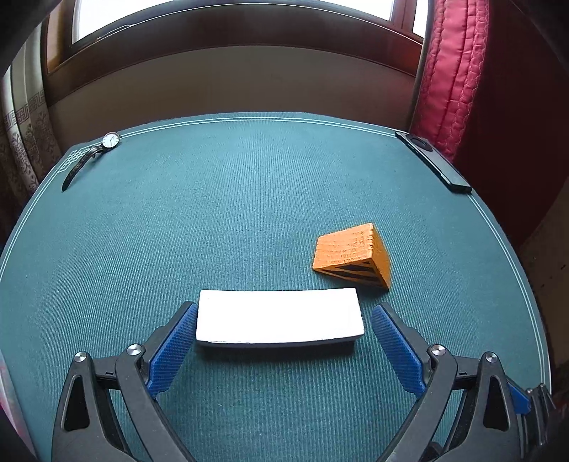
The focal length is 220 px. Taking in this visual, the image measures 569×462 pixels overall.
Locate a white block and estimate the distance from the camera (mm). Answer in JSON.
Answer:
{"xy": [278, 316], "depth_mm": 109}

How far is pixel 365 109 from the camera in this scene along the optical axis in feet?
1.553

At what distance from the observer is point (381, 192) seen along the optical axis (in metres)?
0.211

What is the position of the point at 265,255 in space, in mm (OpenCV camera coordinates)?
(-13, 11, 150)

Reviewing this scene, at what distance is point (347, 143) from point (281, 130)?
9.2 cm

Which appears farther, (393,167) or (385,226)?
(393,167)

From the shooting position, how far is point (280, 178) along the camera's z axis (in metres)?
0.204

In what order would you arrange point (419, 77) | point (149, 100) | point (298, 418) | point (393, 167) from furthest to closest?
point (149, 100) → point (419, 77) → point (393, 167) → point (298, 418)

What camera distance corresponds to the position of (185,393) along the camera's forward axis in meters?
0.089

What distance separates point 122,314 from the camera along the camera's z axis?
10.9 centimetres

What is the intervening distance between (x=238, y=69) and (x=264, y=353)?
1.726 ft

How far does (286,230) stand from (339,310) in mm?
75

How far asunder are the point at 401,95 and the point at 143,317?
68.9cm

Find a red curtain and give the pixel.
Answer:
(451,74)

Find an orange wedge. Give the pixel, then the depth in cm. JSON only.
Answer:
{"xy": [350, 254], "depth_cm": 13.2}

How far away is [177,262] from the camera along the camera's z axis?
5.49 inches

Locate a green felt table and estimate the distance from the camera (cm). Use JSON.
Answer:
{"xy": [249, 199], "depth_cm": 18.2}

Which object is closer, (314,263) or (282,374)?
(282,374)

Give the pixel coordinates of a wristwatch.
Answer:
[90, 158]

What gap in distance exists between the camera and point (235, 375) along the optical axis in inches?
3.97

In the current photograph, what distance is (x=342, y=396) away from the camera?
0.319 feet

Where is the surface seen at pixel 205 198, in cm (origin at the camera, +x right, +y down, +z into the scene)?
(-6.9, -3.6, 17.9)
